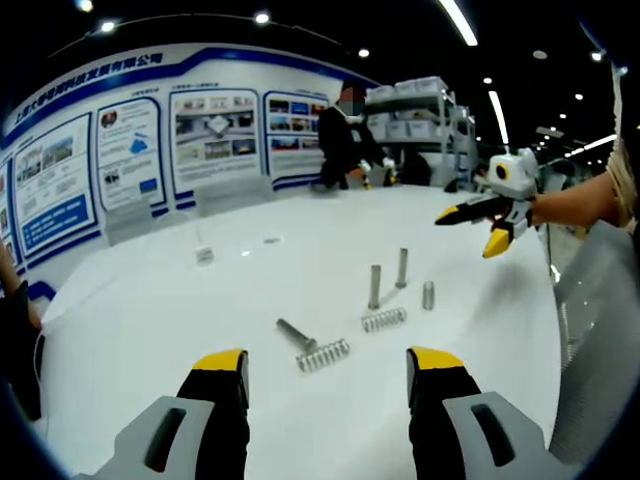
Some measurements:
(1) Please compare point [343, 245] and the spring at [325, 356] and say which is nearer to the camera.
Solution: spring at [325, 356]
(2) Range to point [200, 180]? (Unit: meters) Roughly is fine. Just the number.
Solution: 1.8
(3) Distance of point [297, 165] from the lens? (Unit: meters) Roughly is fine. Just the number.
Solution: 2.5
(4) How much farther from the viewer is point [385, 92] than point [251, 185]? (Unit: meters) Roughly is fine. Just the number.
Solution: 1.2
